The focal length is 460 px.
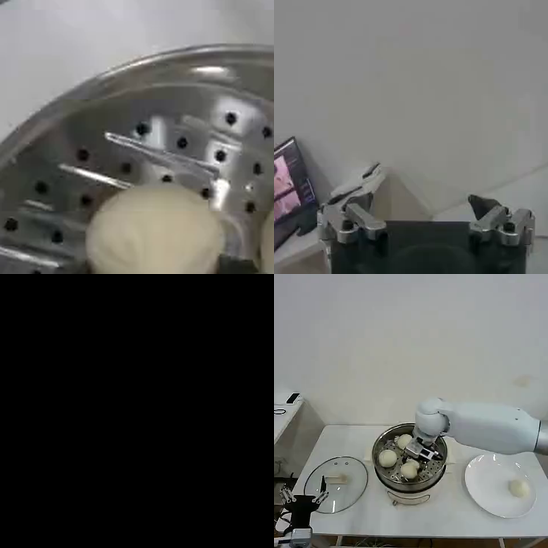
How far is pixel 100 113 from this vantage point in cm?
24.6

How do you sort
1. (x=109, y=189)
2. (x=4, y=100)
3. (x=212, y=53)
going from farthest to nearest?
(x=4, y=100)
(x=109, y=189)
(x=212, y=53)

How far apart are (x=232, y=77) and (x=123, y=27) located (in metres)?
0.191

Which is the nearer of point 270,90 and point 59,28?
point 270,90

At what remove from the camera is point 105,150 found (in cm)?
24.8

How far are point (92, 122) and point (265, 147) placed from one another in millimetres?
104

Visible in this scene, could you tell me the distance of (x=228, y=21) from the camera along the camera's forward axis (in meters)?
0.443

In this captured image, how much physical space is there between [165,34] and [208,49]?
9.76 inches

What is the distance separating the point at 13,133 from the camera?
6.72 inches

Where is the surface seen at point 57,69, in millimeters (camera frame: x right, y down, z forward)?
(-68, -58, 398)

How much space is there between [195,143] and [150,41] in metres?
0.184

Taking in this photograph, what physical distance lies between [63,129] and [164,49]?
21.1cm

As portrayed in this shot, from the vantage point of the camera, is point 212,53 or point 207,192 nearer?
point 212,53

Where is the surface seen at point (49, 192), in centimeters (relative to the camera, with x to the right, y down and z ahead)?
(-4.6, 2.9, 24.0)

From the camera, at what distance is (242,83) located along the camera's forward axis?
0.816 ft

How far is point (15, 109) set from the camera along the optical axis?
386mm

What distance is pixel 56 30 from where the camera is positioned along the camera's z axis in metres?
0.400

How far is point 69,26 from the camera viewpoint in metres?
0.403

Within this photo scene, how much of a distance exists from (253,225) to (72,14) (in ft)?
0.803

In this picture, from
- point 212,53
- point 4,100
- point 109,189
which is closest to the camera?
point 212,53

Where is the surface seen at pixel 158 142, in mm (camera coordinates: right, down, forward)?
(12, 3, 257)

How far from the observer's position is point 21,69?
0.390 m
